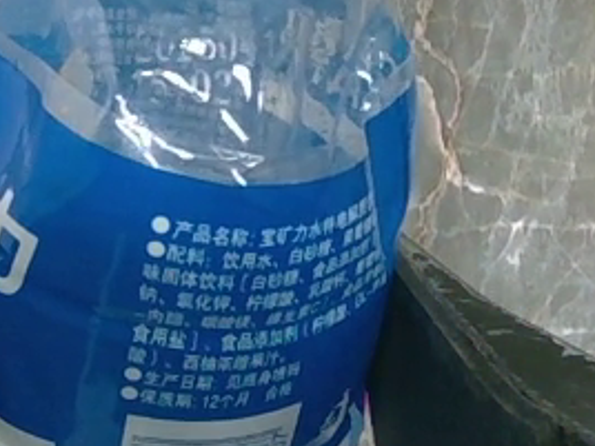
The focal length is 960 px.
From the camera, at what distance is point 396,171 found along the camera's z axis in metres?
0.112

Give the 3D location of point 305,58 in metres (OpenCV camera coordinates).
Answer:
(0.001, -0.017, 0.098)

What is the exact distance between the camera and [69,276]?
9.9cm

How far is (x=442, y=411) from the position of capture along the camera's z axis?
109 millimetres

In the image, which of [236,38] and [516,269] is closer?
[236,38]

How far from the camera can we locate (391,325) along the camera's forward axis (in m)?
0.128

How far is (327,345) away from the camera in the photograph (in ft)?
0.367

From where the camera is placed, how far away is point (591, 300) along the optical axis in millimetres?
257

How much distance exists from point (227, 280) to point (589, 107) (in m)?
0.187

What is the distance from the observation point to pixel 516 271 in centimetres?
26.1

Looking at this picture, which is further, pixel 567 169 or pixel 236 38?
pixel 567 169

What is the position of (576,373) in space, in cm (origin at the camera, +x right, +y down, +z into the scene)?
(2.6, 1.4, 9.7)

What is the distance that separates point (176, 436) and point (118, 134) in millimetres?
37

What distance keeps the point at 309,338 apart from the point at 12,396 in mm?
35

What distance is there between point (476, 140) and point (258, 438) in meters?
0.168

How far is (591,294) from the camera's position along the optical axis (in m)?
0.257

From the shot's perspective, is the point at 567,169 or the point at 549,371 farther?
the point at 567,169

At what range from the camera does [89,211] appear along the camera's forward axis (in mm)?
96

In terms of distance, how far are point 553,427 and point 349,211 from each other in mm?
32

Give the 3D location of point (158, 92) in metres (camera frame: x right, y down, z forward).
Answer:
(-0.014, -0.013, 0.094)

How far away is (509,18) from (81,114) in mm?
197
